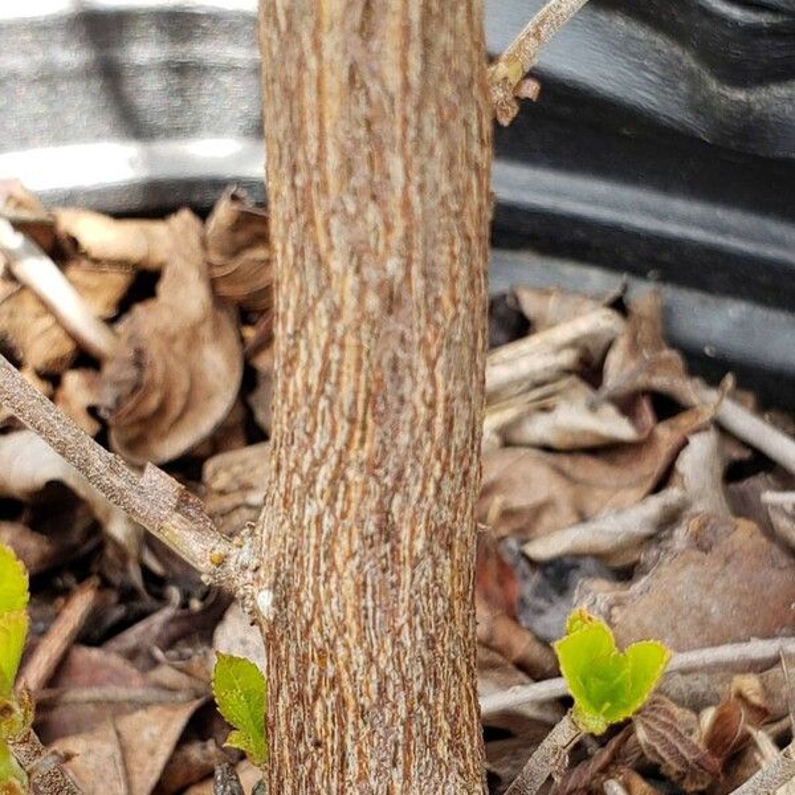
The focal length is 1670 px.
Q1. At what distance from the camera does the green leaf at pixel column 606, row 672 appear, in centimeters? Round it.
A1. about 22 centimeters

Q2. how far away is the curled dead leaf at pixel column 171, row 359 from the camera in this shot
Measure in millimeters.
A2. about 322 millimeters

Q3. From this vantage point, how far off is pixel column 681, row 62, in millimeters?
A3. about 310 millimeters

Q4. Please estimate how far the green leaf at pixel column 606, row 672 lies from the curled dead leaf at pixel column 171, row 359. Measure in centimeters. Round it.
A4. about 13 centimeters

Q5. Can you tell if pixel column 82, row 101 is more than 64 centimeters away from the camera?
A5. no

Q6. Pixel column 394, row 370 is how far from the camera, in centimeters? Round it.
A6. about 22 centimeters

